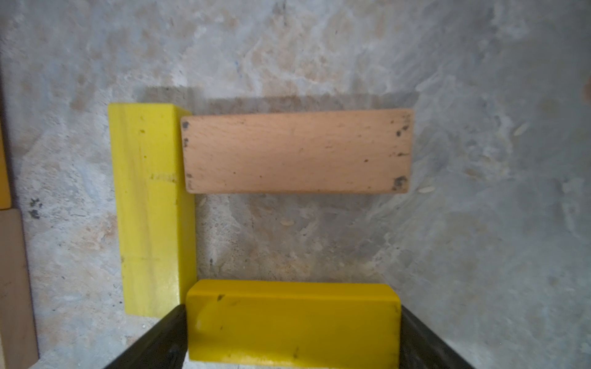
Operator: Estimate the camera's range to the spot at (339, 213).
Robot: It's 9.8 centimetres away.
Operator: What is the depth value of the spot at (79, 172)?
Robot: Depth: 10.9 centimetres.
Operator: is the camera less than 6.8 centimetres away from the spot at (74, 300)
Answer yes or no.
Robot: no
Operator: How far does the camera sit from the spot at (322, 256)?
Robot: Roughly 10.2 centimetres.
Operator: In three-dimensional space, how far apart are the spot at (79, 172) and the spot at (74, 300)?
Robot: That's roughly 7.1 centimetres.
